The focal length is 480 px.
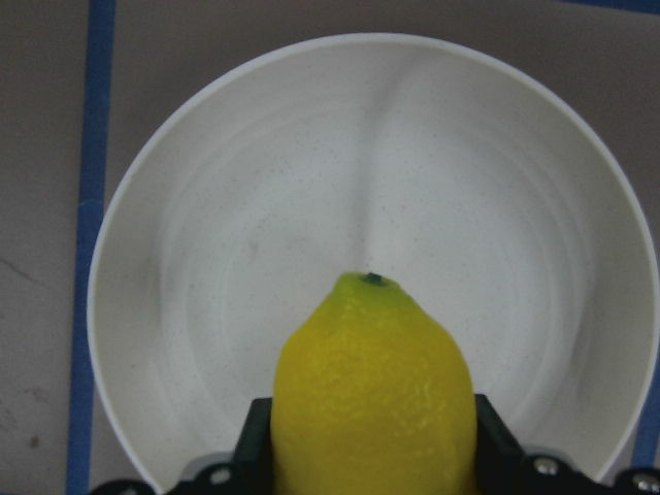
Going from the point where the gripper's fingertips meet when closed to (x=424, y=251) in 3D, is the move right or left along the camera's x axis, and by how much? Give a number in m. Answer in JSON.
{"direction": "right", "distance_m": 0.025}

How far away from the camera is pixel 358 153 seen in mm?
183

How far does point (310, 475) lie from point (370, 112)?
0.407 ft

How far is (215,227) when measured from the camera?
185mm

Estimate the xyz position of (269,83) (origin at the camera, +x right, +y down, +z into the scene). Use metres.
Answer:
(-0.021, -0.056, 0.162)

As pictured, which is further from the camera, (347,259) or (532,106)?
(347,259)

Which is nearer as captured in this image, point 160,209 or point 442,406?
point 442,406

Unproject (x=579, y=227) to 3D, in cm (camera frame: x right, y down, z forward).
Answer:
(9.3, -0.8, 17.9)

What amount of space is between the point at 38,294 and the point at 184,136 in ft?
0.31

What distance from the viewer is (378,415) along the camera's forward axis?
0.12 meters

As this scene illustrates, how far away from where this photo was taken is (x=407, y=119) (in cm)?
17.9

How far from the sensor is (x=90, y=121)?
0.19 m

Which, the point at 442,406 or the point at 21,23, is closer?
the point at 442,406

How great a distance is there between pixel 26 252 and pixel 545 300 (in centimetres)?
20.9

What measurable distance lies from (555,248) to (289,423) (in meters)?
0.12

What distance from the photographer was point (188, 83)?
0.602 ft

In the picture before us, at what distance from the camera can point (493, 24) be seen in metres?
0.18

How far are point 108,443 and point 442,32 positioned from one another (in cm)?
21.6

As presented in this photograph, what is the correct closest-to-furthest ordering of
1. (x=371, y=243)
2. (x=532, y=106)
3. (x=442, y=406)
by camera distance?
1. (x=442, y=406)
2. (x=532, y=106)
3. (x=371, y=243)

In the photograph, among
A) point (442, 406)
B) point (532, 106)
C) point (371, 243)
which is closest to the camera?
point (442, 406)

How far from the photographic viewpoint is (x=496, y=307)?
0.19 meters

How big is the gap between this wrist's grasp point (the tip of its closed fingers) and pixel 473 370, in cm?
6.0

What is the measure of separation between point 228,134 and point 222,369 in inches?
3.64

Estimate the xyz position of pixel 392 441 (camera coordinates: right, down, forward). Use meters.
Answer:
(0.015, 0.046, 0.115)

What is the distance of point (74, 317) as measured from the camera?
0.644 feet

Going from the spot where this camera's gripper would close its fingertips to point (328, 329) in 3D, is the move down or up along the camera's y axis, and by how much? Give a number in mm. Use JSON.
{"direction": "up", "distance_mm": 36}

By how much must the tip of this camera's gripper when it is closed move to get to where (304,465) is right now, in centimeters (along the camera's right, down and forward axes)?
(-1.9, -0.4, -4.2)
